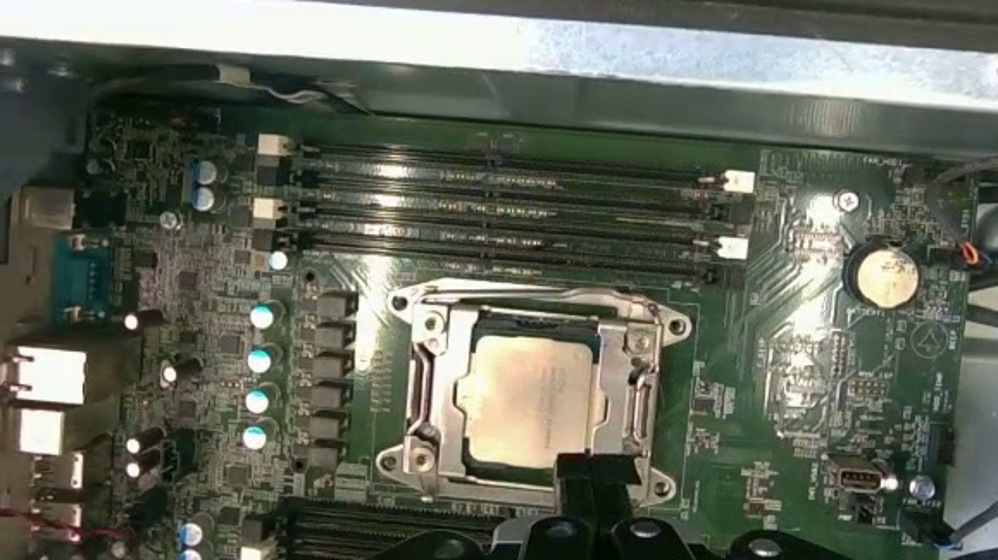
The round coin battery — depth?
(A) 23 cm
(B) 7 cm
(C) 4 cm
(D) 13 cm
A
